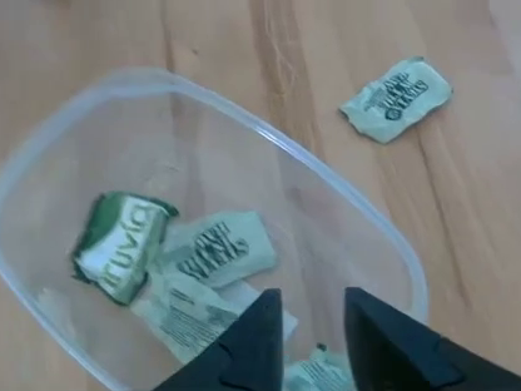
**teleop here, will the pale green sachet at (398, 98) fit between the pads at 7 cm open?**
yes

